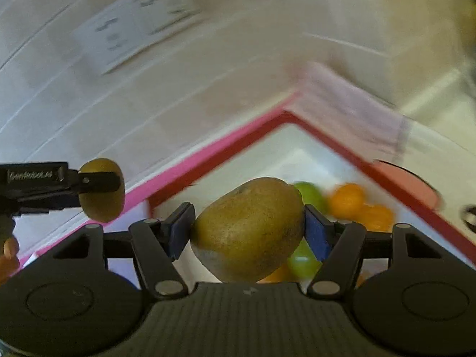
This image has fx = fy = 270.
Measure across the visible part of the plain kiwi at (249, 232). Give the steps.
Actual size ≈ 5.8 cm
Edge pixels: (203, 266), (301, 195)
Size in pixels = √((301 − 203)² + (266 − 195)²) = 121 px
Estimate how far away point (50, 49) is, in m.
0.31
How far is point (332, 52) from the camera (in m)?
0.39
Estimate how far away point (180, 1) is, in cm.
34.4
